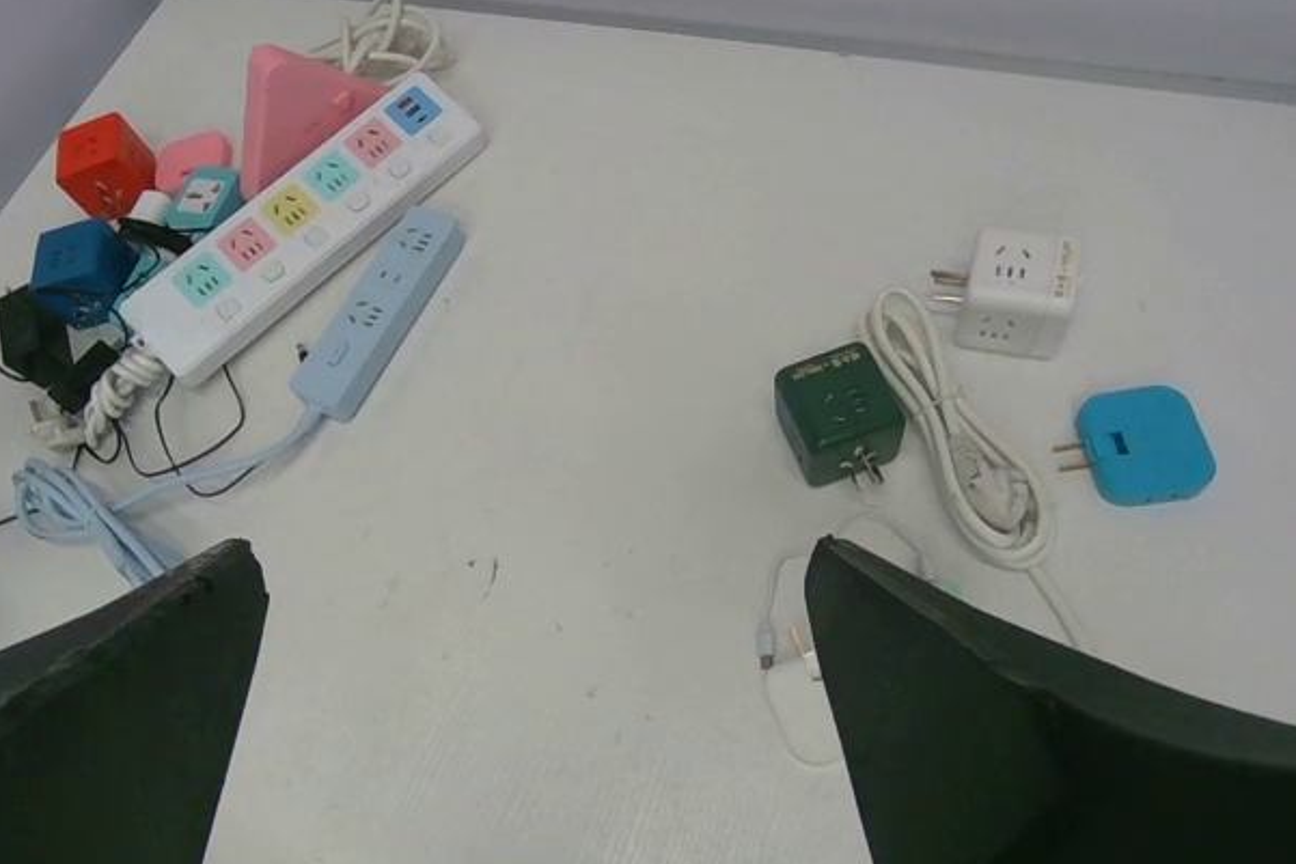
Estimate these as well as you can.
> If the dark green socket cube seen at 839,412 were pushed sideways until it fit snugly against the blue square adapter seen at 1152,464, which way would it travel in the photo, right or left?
right
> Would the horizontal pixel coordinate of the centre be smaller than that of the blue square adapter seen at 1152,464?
yes
